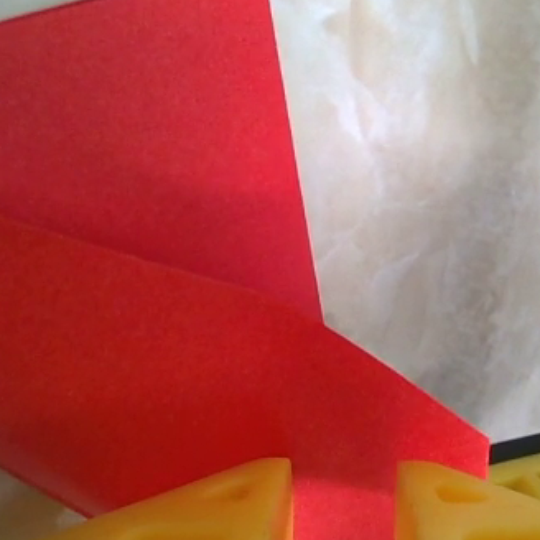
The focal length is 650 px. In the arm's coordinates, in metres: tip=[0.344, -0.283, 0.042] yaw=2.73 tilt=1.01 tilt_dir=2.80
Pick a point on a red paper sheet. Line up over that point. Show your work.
Red paper sheet: at (111, 376)
Where the gripper would land: (309, 474)
Error right in the image ~ -0.022 m
Error up in the image ~ 0.024 m
Image right, in the arm's axes = (cos(yaw), sin(yaw)) = (cos(2.73), sin(2.73)) = (-0.916, 0.400)
Image up, in the arm's axes = (-sin(yaw), cos(yaw)) = (-0.400, -0.916)
Move = error right * image right + error up * image up = -0.022 * (-0.916, 0.400) + 0.024 * (-0.400, -0.916) = (0.011, -0.031) m
Target = tip + move = (0.344, -0.283) + (0.011, -0.031) = (0.355, -0.314) m
Distance to move = sqrt(0.011**2 + (-0.031)**2) = 0.033 m
Lined up before the move (within 0.02 m)? 0.033 >= 0.02, so no
